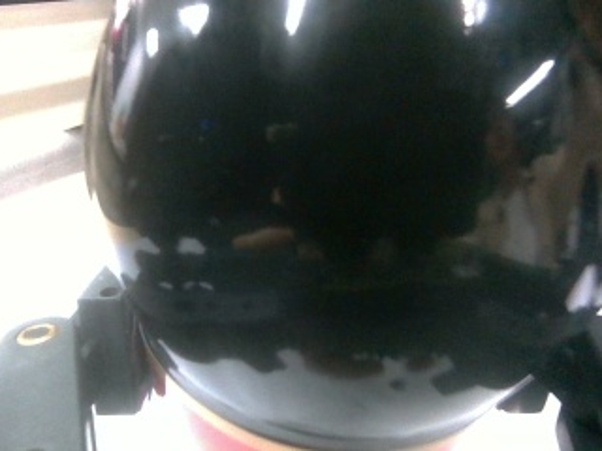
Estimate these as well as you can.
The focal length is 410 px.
> How far off is the surface at (401, 403) from whoever took this picture? Answer in cm. Roughly is fine. Use a full sentence.
The camera sees the surface at (401, 403) at a depth of 7 centimetres.
> Need depth of the surface at (540, 121) from the camera. Answer in cm. Roughly is fine. Use a full sentence.
Measured from the camera, the surface at (540, 121) is 5 centimetres away.
> What's nearer the camera in this picture, the surface at (10, 83) or the surface at (418, 215)? Use a full sentence.
Weighing the surface at (10, 83) against the surface at (418, 215) for camera distance, the nearer is the surface at (418, 215).
> More than 100 centimetres between the camera and the surface at (49, 104)? Reply YES or NO.
YES
> please estimate depth for the surface at (166, 335)
Answer in cm. Roughly is fine. Use a full sentence.
Seen from the camera, the surface at (166, 335) lies at a depth of 7 centimetres.
